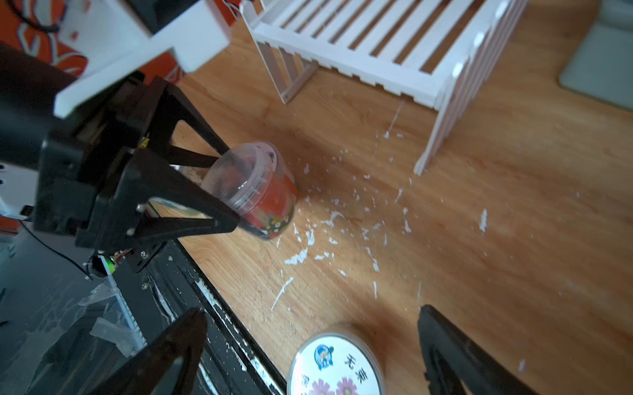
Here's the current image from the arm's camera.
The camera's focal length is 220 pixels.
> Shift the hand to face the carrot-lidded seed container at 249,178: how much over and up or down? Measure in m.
0.050 m to the left and 0.018 m up.
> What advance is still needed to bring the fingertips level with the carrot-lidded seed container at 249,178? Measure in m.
0.101 m.
